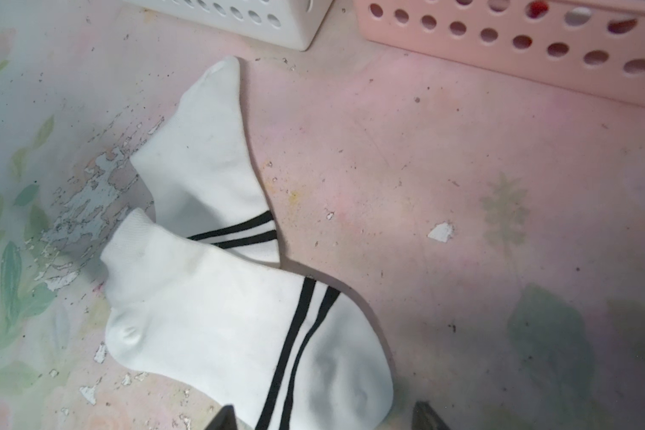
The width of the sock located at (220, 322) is 7.8 cm.
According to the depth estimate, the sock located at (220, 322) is 17.1 cm from the camera.
